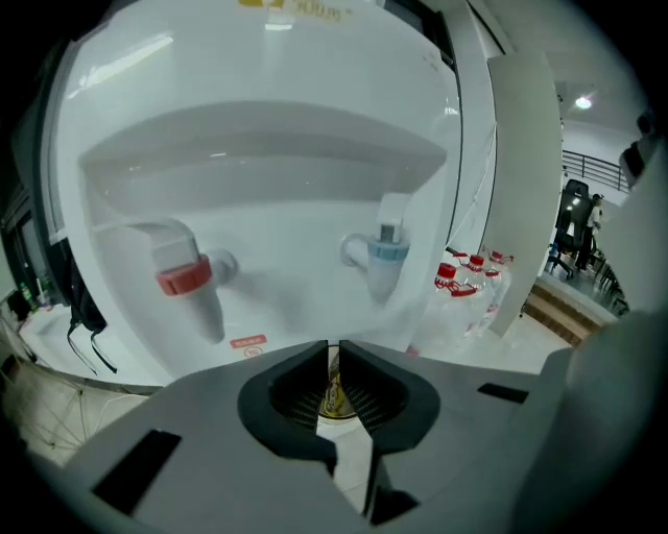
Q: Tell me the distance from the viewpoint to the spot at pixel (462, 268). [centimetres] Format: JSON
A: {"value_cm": 61}
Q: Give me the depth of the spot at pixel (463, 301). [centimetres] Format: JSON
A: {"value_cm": 44}
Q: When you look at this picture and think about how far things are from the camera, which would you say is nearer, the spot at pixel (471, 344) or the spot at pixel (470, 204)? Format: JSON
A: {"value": "spot at pixel (471, 344)"}
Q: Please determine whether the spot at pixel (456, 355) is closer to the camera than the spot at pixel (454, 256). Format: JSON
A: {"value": true}
